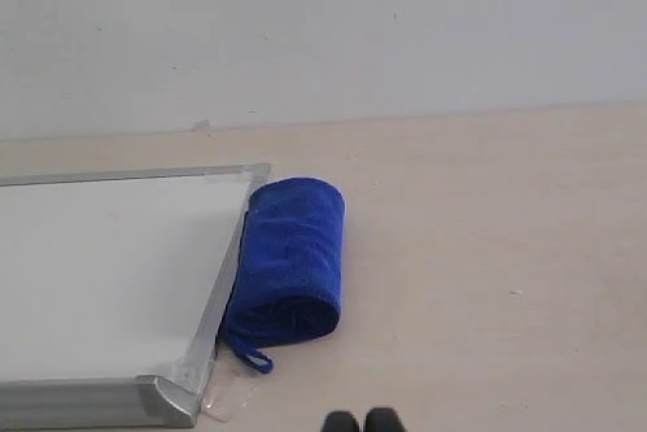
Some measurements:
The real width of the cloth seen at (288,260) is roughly 69 mm.
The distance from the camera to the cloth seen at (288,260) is 399 mm.
